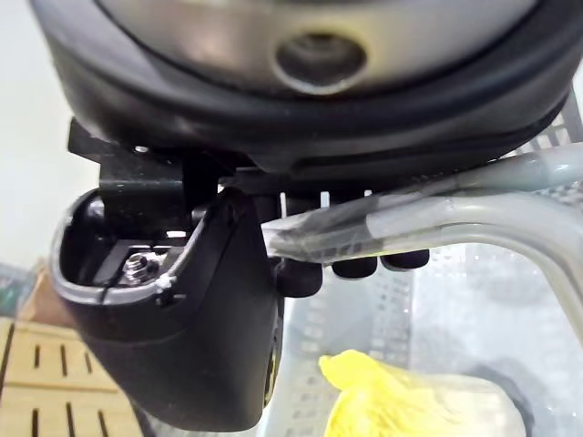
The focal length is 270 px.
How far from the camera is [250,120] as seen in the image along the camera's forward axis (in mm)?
50

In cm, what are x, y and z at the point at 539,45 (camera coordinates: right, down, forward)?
(4.0, -2.9, 4.4)

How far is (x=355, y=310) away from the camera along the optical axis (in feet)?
1.04

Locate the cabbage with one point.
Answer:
[401,401]

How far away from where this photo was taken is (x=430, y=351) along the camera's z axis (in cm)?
32.3

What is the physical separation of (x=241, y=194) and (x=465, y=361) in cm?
32.8

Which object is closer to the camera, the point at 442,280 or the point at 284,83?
the point at 284,83

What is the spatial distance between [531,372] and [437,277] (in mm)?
127

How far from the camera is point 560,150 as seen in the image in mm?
61

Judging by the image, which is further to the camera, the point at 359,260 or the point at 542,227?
the point at 359,260

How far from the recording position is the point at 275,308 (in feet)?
0.32

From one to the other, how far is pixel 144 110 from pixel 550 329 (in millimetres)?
348

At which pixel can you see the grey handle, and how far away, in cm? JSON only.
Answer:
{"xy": [474, 214], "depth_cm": 6.3}

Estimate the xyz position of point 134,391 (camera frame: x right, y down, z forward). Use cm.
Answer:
(-3.7, 3.8, 6.2)

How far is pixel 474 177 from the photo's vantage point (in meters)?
0.06

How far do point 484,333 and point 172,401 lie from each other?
0.32m

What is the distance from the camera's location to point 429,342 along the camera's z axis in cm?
32.8

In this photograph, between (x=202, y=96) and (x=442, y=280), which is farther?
(x=442, y=280)

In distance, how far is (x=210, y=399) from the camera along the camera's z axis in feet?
0.23
